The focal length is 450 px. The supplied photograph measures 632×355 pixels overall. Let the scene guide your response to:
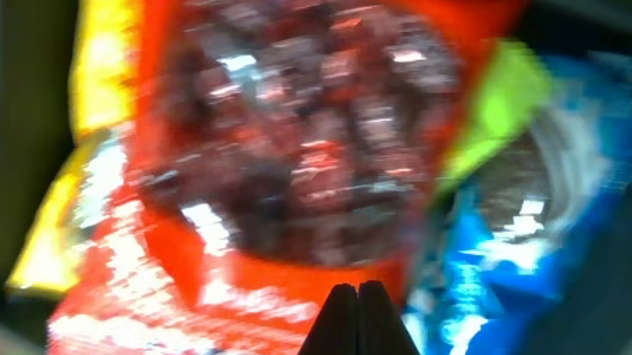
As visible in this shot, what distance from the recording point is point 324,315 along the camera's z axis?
78 mm

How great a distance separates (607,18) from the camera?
0.473 feet

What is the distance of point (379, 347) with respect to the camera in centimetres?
6.6

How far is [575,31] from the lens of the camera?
0.488 ft

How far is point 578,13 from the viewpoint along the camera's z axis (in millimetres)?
146

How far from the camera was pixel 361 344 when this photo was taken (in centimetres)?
6.7
